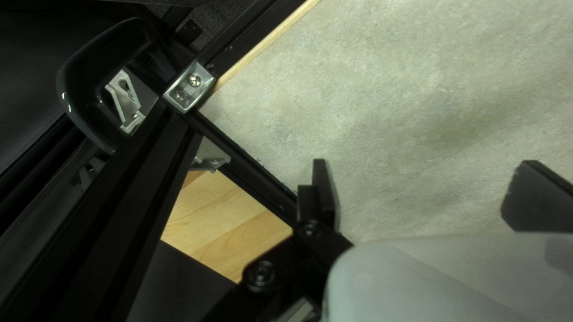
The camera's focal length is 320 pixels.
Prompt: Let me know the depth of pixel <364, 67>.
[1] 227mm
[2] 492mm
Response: [1] 227mm

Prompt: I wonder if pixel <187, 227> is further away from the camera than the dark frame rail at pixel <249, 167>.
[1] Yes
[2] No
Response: [1] Yes

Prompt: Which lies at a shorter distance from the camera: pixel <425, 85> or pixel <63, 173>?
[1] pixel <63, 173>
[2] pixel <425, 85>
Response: [2] pixel <425, 85>

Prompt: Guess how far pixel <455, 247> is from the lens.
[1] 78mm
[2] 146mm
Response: [1] 78mm

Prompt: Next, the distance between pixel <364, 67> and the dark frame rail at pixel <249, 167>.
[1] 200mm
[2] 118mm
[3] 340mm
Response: [2] 118mm

